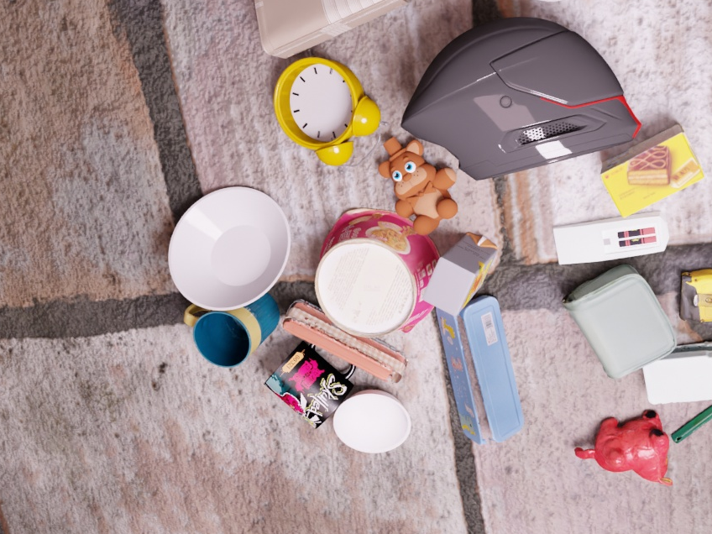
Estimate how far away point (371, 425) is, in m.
1.096
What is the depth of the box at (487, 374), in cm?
107.2
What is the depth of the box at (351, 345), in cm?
108.3
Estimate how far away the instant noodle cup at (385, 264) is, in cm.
103.3
